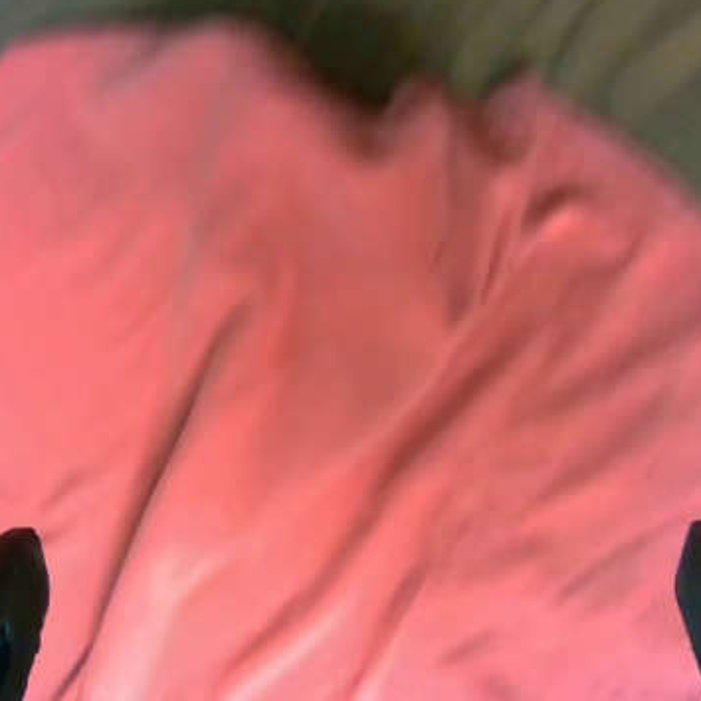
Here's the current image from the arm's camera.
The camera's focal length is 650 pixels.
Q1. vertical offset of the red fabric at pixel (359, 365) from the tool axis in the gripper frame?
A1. down: 59 mm

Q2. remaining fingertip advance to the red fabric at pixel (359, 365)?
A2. approximately 187 mm

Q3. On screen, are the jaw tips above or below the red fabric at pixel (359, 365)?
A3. below

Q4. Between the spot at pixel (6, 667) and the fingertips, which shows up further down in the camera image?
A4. the spot at pixel (6, 667)

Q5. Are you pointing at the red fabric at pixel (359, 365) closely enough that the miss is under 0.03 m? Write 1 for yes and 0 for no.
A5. 0

